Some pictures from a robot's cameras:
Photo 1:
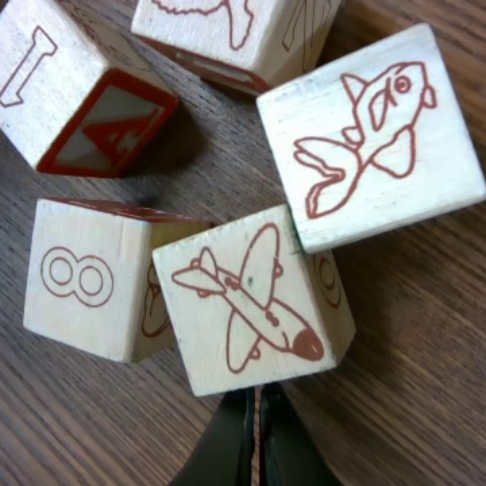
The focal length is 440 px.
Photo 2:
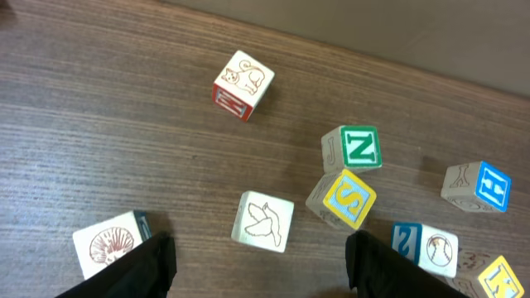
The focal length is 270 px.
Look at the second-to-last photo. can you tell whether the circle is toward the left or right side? Left.
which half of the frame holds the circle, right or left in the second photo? Right.
